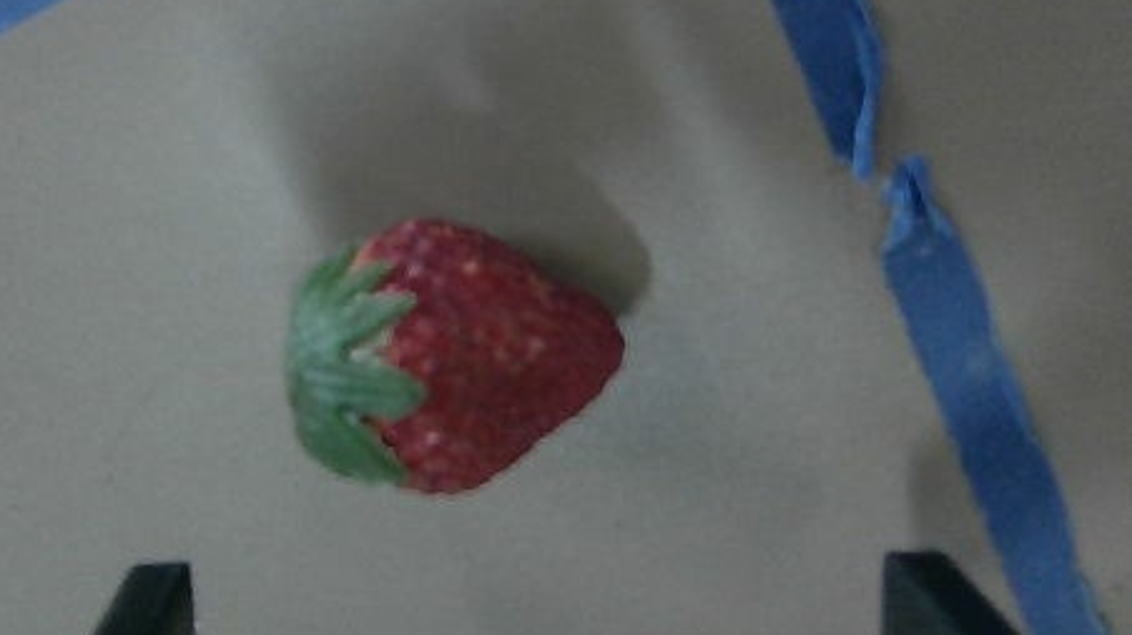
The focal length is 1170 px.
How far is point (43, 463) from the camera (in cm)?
18.7
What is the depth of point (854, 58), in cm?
12.9
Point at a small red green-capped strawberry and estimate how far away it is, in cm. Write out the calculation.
Pixel: (443, 355)
Opposite edges: (307, 449), (538, 268)
Apparent size = √((538 − 307)² + (449 − 268)²) = 293 px
Physical size ≈ 3.6 cm
Depth = focal length × physical size / apparent size = 1170 × 3.6 / 293 = 14.4 cm
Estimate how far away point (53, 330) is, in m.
0.17
